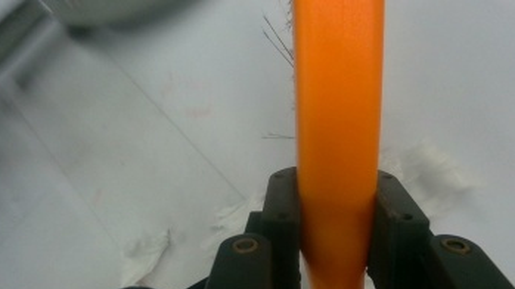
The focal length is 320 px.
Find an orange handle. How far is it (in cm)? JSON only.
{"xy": [338, 25], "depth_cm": 7.7}
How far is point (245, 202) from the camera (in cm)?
21.2
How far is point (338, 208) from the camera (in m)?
0.09
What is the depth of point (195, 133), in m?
0.23
